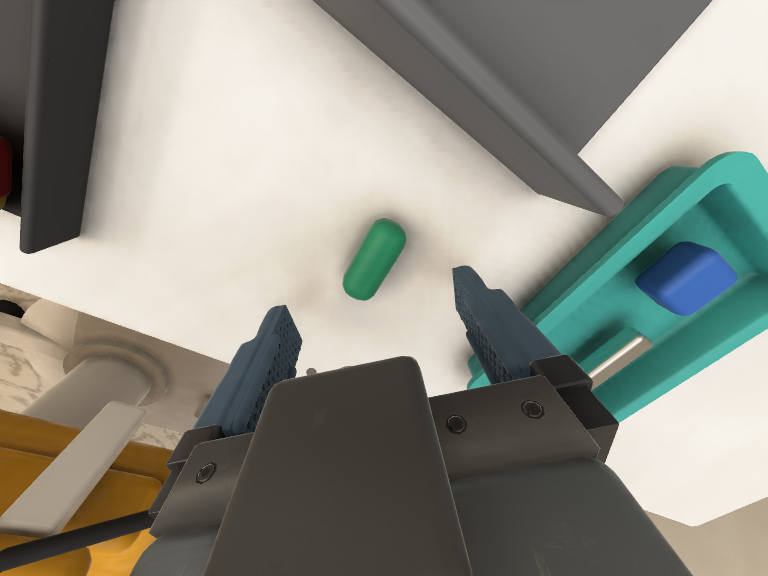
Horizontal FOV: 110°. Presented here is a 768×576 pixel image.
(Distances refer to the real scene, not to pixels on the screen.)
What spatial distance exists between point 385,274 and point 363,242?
22 millimetres

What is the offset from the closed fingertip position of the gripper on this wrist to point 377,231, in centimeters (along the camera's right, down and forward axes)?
(0.3, -4.1, -1.5)

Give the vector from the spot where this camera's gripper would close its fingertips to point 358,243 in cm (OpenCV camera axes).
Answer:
(-0.9, -3.8, 0.8)

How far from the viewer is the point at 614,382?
232mm

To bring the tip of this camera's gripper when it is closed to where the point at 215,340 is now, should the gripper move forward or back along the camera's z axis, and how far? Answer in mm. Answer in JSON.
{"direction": "forward", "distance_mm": 36}

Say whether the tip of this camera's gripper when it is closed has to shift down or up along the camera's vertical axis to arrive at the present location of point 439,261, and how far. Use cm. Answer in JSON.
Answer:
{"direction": "up", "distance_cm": 2.8}

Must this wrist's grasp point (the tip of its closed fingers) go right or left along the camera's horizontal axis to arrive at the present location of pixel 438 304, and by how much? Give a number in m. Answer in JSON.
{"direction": "right", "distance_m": 0.045}

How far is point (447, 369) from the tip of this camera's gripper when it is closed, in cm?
10.6

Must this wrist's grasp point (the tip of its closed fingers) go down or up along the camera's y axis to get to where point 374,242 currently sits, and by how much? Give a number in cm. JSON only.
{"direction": "up", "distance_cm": 3.5}

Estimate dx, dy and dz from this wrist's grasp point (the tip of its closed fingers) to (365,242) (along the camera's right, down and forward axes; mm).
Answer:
(-4, -36, -9)

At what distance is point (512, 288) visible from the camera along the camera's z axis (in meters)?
0.189

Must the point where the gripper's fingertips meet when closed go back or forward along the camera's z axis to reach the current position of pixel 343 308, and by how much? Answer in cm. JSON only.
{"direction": "forward", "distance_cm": 3.0}

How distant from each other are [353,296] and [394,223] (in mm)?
48

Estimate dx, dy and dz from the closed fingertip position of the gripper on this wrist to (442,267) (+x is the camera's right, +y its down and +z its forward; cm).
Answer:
(4.5, -2.4, 2.0)

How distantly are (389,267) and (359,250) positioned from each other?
19 millimetres

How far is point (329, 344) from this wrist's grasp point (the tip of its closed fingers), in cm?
6.5

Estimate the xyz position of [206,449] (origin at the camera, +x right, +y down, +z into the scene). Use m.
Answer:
(-0.046, 0.042, 0.071)

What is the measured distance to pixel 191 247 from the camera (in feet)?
0.523

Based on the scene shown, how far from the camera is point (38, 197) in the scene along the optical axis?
118 mm

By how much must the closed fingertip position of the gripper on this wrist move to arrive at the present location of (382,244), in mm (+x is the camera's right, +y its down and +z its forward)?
(5, -34, -14)
